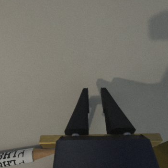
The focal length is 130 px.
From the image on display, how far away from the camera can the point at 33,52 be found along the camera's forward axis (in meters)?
0.14

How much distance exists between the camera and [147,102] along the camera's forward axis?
0.19 metres

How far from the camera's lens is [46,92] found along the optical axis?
6.20 inches

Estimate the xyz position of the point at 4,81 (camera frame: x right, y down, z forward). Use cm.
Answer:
(-9.1, -0.3, 14.6)

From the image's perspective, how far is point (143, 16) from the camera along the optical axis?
5.87 inches

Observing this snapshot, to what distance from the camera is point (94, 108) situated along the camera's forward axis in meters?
0.17

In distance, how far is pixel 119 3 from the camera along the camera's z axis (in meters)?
0.14

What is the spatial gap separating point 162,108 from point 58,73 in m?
0.16

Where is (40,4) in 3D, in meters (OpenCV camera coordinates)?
(-0.045, -0.081, 0.129)

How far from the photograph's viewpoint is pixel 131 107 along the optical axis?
0.603ft

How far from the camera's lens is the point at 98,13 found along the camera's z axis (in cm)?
14.0

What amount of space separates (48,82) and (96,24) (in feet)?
0.29

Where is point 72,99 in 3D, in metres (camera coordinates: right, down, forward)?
(-0.015, 0.020, 0.166)

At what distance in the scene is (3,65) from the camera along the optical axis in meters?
0.14
